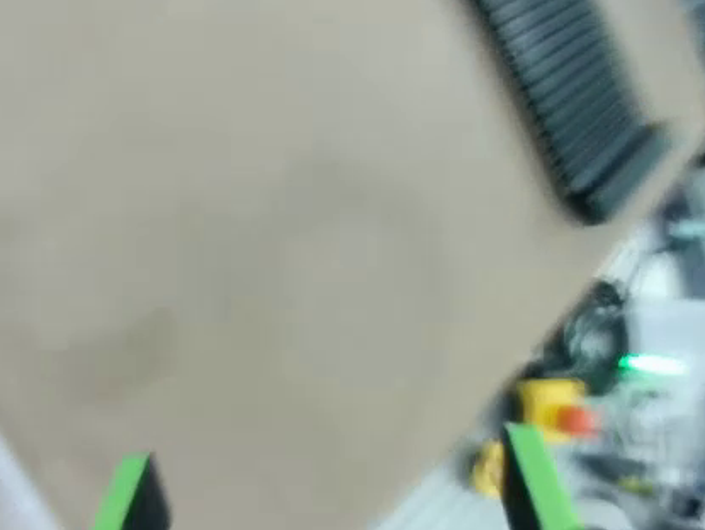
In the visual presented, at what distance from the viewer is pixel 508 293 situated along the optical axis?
54.5cm

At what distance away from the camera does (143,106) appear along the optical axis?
37.2 centimetres

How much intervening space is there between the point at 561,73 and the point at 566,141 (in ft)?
0.23

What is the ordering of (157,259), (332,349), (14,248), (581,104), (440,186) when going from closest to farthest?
(14,248)
(157,259)
(332,349)
(440,186)
(581,104)

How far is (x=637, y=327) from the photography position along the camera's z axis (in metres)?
0.83

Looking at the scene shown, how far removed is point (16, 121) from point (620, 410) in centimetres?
82.8

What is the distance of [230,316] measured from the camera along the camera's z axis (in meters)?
0.40

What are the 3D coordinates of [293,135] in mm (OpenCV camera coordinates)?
(-42, -93, 431)

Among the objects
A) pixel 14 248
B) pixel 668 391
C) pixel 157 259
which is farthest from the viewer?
pixel 668 391

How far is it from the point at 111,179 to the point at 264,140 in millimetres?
111

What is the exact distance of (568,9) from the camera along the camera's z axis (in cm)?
57.6

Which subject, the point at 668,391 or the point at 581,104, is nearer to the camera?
the point at 581,104

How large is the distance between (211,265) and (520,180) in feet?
1.01

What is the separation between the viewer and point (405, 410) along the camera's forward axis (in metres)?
0.48

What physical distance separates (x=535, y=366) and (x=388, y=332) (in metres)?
0.34

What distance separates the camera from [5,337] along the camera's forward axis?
1.057 feet

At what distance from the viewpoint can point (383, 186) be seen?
0.47 m

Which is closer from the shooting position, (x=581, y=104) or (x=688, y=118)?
(x=581, y=104)

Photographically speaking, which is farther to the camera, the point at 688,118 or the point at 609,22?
the point at 688,118

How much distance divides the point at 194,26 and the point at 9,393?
0.881 ft

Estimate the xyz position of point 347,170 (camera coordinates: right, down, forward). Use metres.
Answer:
(-0.003, -0.070, 0.455)

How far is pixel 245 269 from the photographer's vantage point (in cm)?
40.9

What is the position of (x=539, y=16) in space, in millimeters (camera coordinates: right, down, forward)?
(184, -241, 549)
